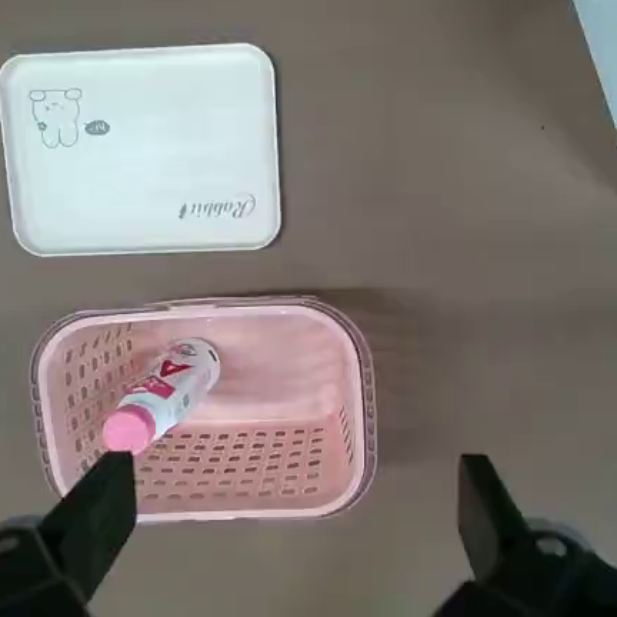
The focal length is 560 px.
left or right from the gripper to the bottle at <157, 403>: left
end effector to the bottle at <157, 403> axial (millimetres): 316
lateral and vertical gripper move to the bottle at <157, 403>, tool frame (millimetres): left: 147, down: 97
